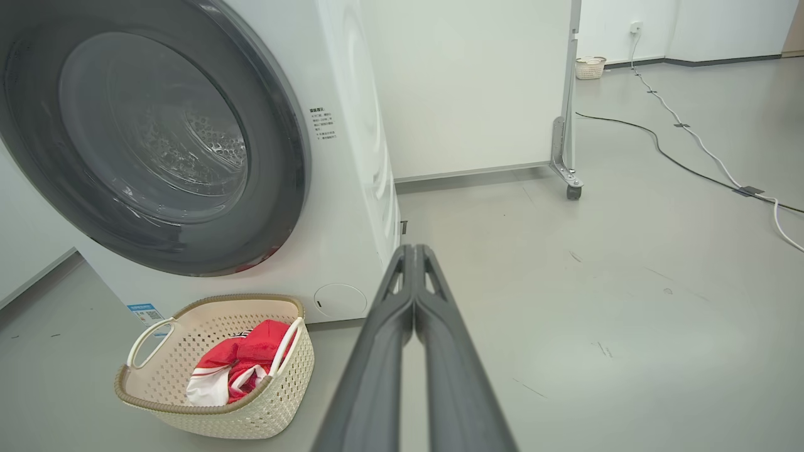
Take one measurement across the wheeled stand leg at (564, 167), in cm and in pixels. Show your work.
Real size ≈ 26.2 cm
Endpoints: (553, 128), (573, 200)
Size in pixels = √((573 - 553)² + (200 - 128)²) = 75 px
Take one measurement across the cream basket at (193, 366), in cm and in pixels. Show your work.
Real size ≈ 33.3 cm
Endpoints: (122, 366), (313, 366)
Size in pixels = 313 - 122 = 191 px
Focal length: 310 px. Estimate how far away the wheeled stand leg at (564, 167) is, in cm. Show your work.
Depth = focal length · real size / size in pixels = 310 · 26.2 / 75 = 108.3 cm
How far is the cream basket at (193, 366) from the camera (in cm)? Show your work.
Depth = focal length · real size / size in pixels = 310 · 33.3 / 191 = 54.0 cm
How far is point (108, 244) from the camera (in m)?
0.553
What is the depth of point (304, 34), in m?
0.391
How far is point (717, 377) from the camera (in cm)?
49.0
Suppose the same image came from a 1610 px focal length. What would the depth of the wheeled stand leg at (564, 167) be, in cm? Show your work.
Depth = focal length · real size / size in pixels = 1610 · 26.2 / 75 = 562.4 cm
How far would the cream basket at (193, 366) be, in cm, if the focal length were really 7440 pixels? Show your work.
Depth = focal length · real size / size in pixels = 7440 · 33.3 / 191 = 1297.1 cm
